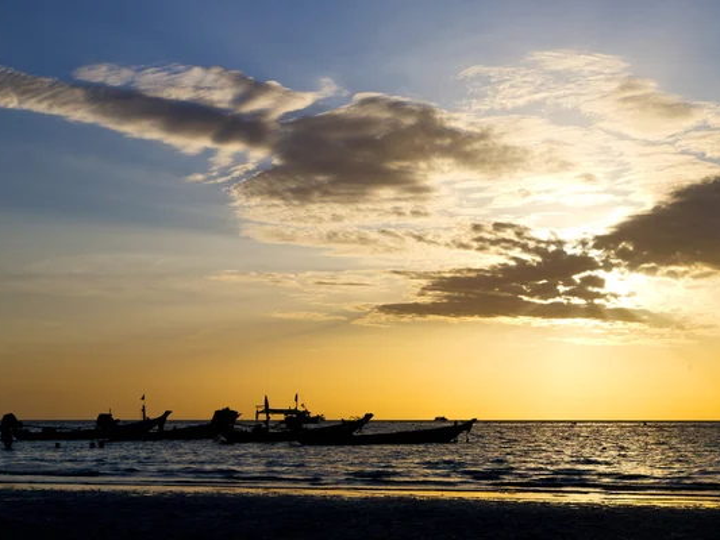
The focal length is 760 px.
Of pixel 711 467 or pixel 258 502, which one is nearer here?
pixel 258 502

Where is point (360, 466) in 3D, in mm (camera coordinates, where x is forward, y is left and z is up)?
(71568, -6, -18434)

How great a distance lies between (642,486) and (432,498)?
2299 cm

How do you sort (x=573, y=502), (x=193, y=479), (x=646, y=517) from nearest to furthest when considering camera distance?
(x=646, y=517), (x=573, y=502), (x=193, y=479)

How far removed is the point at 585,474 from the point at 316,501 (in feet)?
127

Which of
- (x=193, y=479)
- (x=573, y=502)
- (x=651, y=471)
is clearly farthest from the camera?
(x=651, y=471)

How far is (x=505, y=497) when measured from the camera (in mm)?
39829

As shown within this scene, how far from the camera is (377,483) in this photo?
50.9m

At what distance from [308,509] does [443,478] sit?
92.0 feet

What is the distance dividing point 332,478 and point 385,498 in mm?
19973

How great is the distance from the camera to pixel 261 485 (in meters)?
48.2

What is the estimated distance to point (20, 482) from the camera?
48.8m

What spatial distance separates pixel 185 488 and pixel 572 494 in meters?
22.4

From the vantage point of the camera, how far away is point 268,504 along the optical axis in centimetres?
3348

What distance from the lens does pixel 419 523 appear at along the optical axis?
90.2 feet

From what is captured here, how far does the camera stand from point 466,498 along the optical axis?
36.7 metres

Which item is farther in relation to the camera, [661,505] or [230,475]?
[230,475]

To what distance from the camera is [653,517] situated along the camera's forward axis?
97.7ft

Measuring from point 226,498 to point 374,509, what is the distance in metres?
8.45

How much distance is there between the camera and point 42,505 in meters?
32.2

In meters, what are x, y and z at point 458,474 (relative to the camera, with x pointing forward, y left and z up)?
(62.82, -8.13, -16.89)

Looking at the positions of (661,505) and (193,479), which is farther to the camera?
(193,479)

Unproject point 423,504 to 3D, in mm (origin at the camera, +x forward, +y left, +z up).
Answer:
(33512, -2791, -10307)
